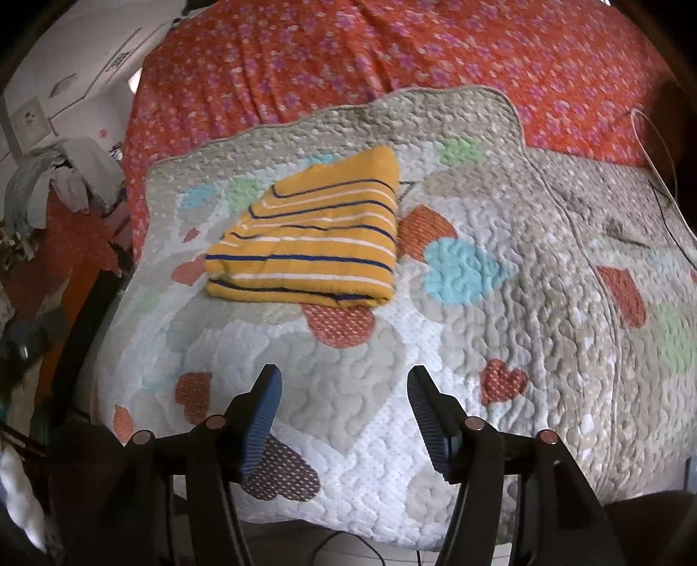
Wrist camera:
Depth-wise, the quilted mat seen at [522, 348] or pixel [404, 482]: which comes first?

pixel [404, 482]

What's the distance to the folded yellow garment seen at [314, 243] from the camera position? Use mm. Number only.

258

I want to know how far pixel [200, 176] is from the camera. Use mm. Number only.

529

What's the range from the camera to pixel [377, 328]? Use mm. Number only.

243

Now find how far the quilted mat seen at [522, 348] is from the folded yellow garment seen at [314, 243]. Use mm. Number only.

230

